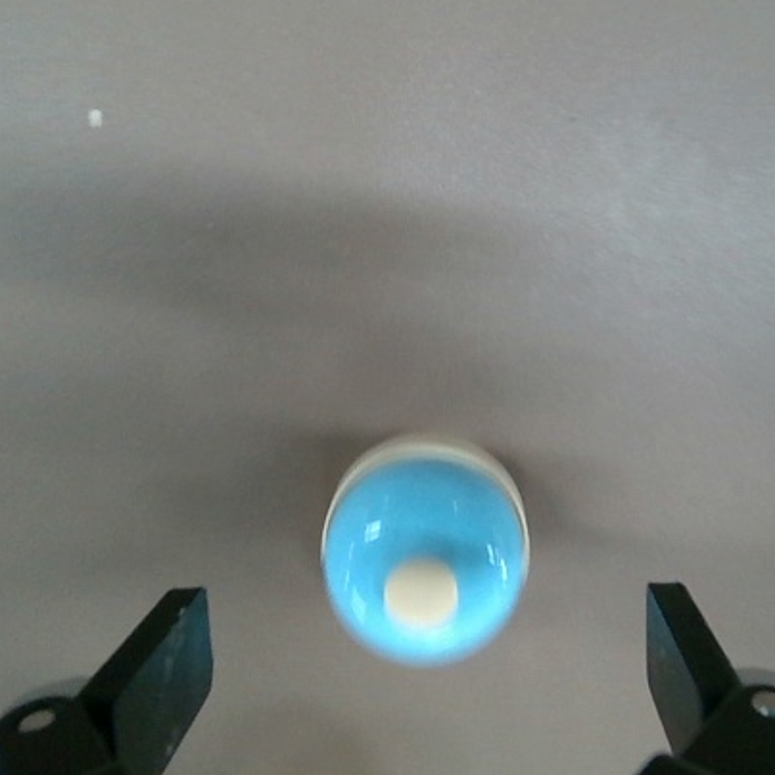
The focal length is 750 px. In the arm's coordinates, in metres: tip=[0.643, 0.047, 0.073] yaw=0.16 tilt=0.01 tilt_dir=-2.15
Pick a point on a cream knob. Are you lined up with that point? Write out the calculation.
Cream knob: pixel (421, 593)
Where the gripper would land: (433, 552)
Error right in the picture ≈ -0.003 m
Error up in the picture ≈ -0.011 m
Picture right, in the arm's axes = (cos(yaw), sin(yaw)) = (cos(0.16), sin(0.16)) = (0.987, 0.159)
Picture up, in the arm's axes = (-sin(yaw), cos(yaw)) = (-0.159, 0.987)
Move = error right · picture right + error up · picture up = -0.003 · (0.987, 0.159) + (-0.011) · (-0.159, 0.987) = (-0.001, -0.011) m
New position = tip + move = (0.643, 0.047) + (-0.001, -0.011) = (0.642, 0.036) m
Distance to move = √((-0.001)² + (-0.011)²) = 0.011 m
Lined up (within 0.02 m)? 0.011 < 0.02, so yes
